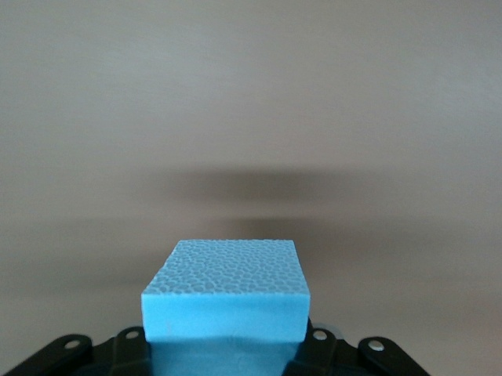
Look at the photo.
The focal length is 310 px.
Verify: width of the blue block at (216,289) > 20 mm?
Yes
